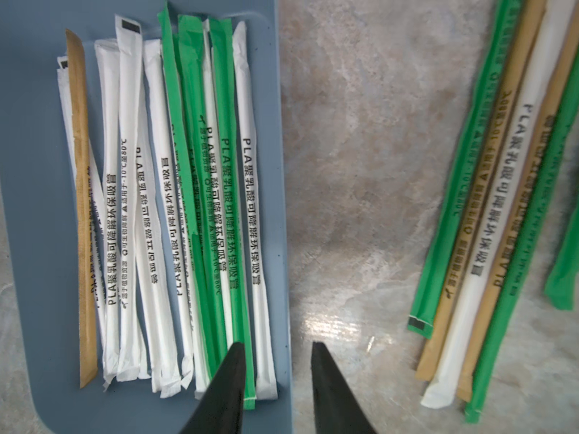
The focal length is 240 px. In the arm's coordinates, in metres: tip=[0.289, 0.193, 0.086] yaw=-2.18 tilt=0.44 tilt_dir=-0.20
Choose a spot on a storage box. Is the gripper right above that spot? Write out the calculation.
Storage box: at (26, 113)
Going straight down, the gripper lands at: (308, 290)
Offset right in the image ≈ -0.192 m
Offset up in the image ≈ 0.110 m
Image right, in the arm's axes = (cos(yaw), sin(yaw)) = (cos(-2.18), sin(-2.18)) = (-0.572, -0.820)
Image up, in the arm's axes = (-sin(yaw), cos(yaw)) = (0.820, -0.572)
Move = offset right × image right + offset up × image up = -0.192 × (-0.572, -0.820) + 0.110 × (0.820, -0.572) = (0.200, 0.095) m
New position = tip + move = (0.289, 0.193) + (0.200, 0.095) = (0.489, 0.288) m
Length of the move = √(0.200² + 0.095²) = 0.221 m
Lined up (within 0.02 m)? 0.221 ≥ 0.02, so no
